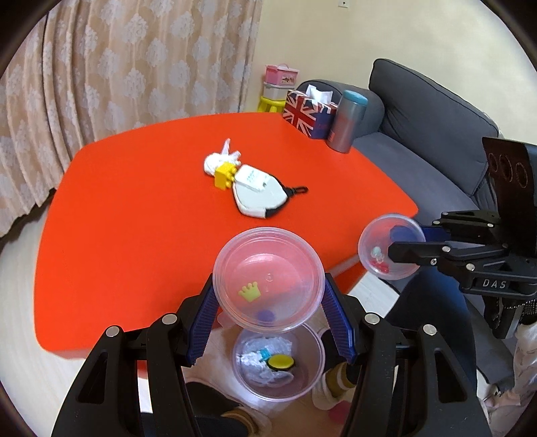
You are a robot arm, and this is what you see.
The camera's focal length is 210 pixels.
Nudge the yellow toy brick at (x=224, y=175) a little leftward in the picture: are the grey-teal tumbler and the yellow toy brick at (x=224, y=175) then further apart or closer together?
further apart
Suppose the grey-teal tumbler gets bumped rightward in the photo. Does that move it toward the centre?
no
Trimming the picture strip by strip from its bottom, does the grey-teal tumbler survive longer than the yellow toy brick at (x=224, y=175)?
yes
